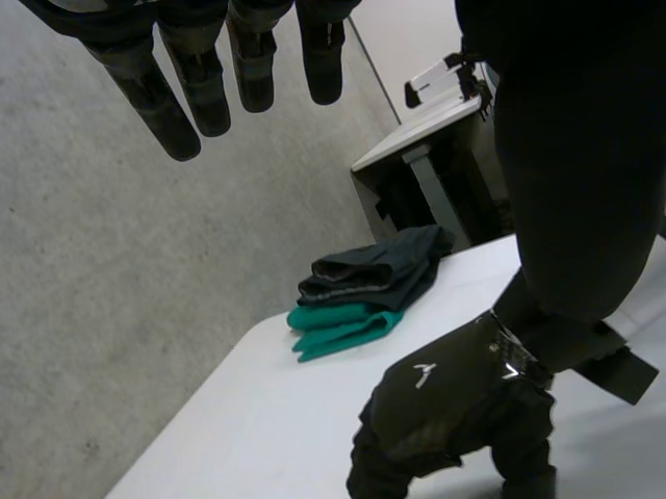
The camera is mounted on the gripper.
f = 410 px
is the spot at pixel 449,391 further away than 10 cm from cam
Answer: yes
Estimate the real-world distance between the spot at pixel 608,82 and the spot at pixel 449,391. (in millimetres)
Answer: 164
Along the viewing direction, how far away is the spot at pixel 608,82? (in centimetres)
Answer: 14.8
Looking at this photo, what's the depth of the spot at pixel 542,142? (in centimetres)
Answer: 16.8
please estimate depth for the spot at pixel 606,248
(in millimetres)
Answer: 179
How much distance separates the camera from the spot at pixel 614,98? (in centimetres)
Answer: 15.0
